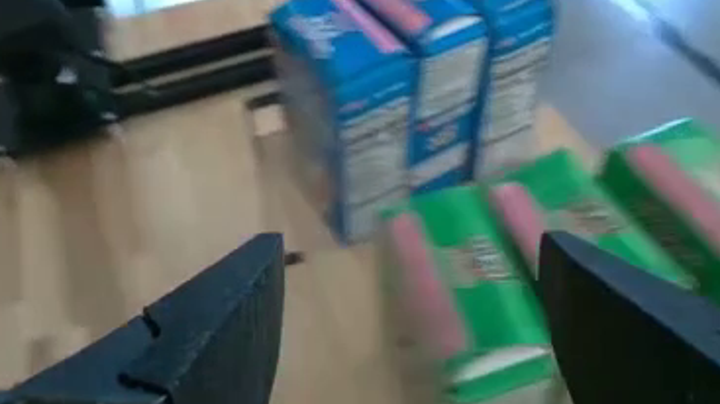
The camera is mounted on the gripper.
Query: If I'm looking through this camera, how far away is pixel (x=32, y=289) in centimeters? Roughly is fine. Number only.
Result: 53
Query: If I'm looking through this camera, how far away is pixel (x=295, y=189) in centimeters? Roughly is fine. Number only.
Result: 40
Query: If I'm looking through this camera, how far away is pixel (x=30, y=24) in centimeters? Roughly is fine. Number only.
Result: 53
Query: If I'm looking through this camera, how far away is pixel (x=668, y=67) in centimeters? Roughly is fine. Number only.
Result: 196
